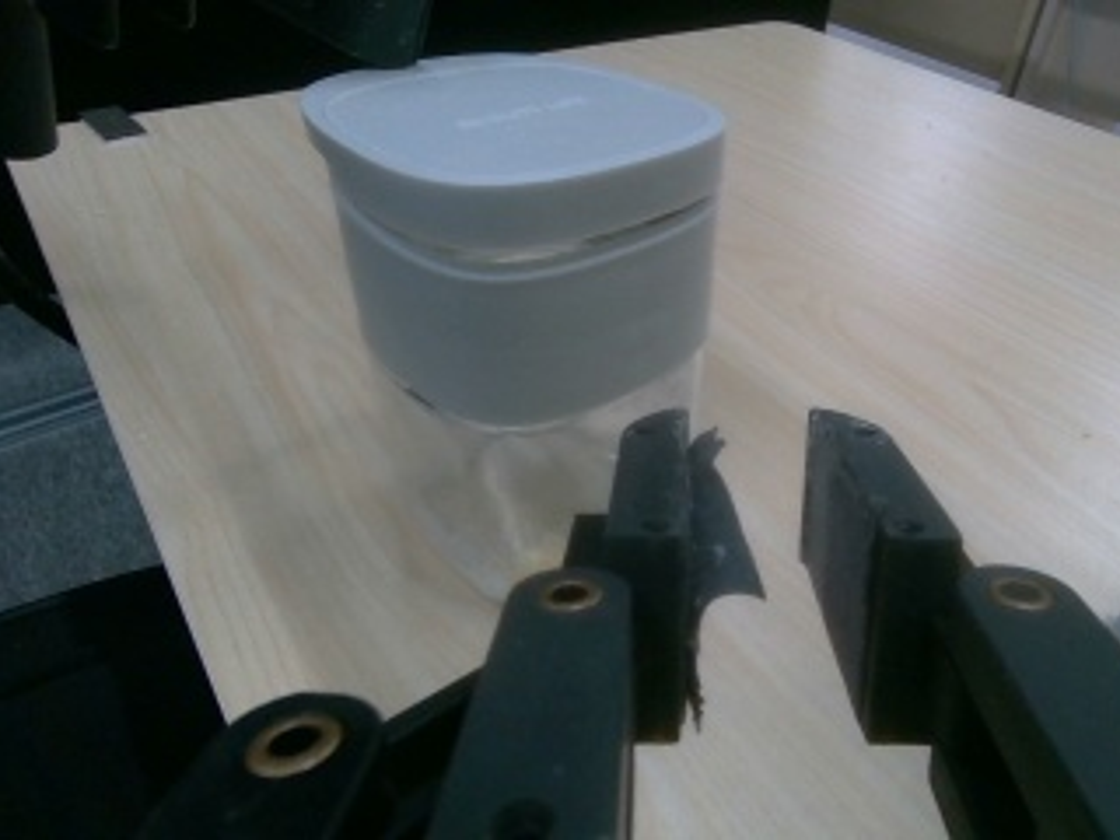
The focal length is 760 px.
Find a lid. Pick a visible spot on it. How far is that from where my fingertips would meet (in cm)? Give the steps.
Where the fingertips would meet: at (737, 464), depth ≈ 11.2 cm
Lid: at (502, 152), depth ≈ 13.9 cm
Ahead = object depth − fingertip depth = 13.9 − 11.2 = 2.7 cm
Right of the fingertips ≈ -4.1 cm
Down from the fingertips ≈ -5.5 cm
Straight-line distance = √(ahead² + right² + down²) = √(2.7² + (-4.1)² + (-5.5)²) = 7.4 cm
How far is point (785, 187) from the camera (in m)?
0.41
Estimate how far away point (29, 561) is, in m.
0.94
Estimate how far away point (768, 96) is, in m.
0.52
